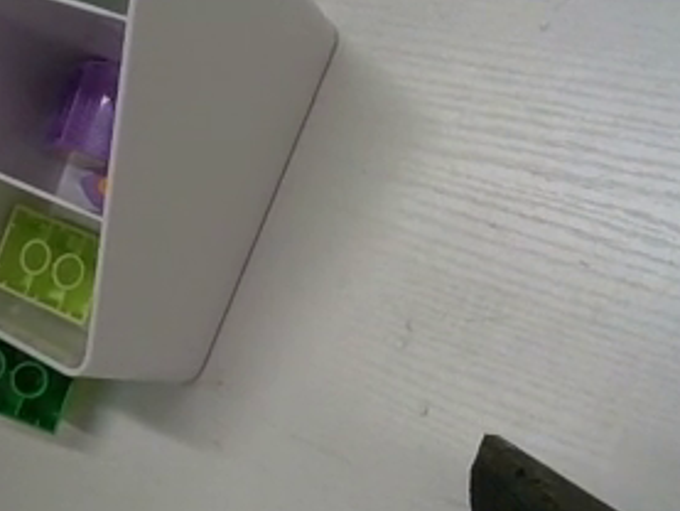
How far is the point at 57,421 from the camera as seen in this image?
337mm

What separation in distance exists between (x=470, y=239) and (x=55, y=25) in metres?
0.150

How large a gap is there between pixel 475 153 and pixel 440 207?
2.1 cm

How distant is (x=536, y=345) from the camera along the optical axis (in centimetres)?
31.0

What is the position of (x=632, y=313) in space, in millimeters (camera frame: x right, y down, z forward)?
(89, 18, 303)

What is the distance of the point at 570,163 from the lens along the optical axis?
0.318 metres

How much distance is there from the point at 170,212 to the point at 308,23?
0.086 meters

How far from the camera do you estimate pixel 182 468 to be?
0.344 m

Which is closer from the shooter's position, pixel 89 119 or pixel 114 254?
pixel 114 254

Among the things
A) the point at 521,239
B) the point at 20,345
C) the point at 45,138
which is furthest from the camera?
the point at 45,138

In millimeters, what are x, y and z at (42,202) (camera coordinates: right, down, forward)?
(-113, -20, 362)

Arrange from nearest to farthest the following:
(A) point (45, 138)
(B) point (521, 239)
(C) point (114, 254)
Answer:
(C) point (114, 254) < (B) point (521, 239) < (A) point (45, 138)

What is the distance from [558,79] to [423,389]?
0.109m

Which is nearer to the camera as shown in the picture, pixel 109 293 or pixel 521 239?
pixel 109 293

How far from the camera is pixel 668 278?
0.301 metres

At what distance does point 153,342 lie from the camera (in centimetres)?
30.9

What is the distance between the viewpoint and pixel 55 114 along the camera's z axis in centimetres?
36.5

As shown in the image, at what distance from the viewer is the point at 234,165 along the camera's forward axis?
0.317 metres

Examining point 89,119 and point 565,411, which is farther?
point 89,119

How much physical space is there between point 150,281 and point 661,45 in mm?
175

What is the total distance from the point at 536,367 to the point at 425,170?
76mm

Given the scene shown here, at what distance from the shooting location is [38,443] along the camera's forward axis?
14.47 inches

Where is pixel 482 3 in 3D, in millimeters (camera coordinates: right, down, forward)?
(47, -84, 338)
